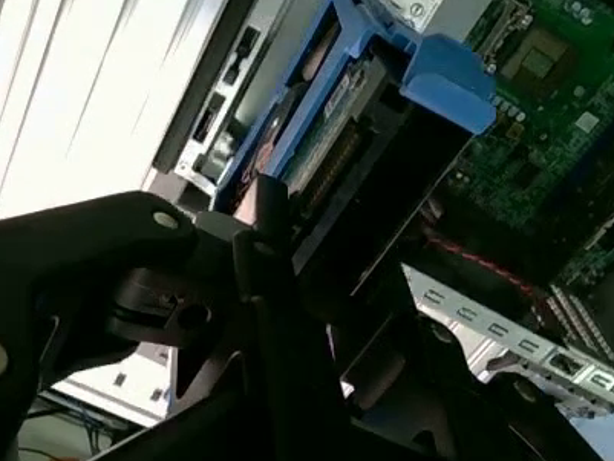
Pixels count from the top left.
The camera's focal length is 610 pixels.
**Which is more close to camera, the blue bracket at (444,71) or the surface at (565,408)? Tell me briefly.**
That's the blue bracket at (444,71).

**How much farther than the surface at (360,457) is the surface at (58,178) from the camera? Give it in cm. Round it. Tell me briefly.**
41 cm more distance.

**between the surface at (132,305) and the surface at (579,305) which is further from camera
Tell me briefly.**
The surface at (579,305) is the farther one.

**Of the surface at (420,255) and the surface at (32,81), which one is farther from the camera? Tell me briefly.**
The surface at (32,81) is further away.

